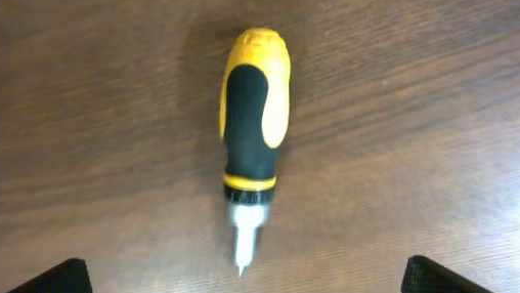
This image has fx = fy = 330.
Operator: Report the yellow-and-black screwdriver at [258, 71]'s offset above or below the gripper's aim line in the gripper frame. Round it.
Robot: 5 cm up
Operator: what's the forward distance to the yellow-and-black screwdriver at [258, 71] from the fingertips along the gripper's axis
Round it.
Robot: 6 cm
